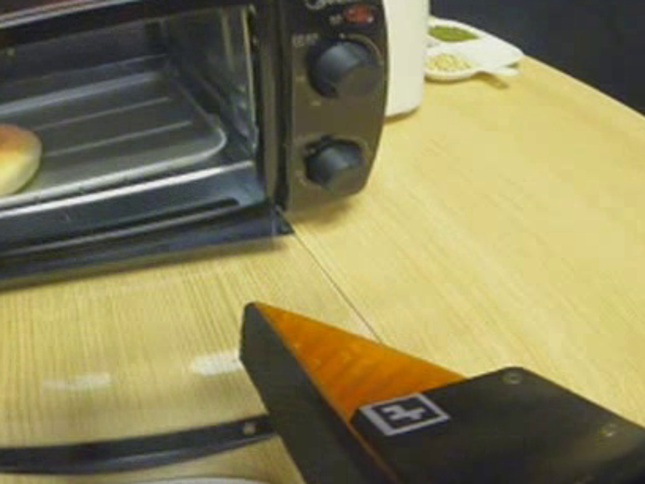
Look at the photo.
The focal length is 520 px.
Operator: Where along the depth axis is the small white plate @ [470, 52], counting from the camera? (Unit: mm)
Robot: About 567 millimeters
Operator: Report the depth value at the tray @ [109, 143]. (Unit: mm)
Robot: About 294 millimeters
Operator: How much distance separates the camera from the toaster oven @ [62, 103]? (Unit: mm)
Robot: About 335 millimeters
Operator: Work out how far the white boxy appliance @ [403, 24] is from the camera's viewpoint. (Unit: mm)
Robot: About 392 millimeters
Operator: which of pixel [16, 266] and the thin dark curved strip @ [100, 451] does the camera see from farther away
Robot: Pixel [16, 266]
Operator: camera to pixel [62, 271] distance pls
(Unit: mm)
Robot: About 276 millimeters
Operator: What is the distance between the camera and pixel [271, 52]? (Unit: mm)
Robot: About 235 millimeters
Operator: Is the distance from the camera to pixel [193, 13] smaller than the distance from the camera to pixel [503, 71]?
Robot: Yes
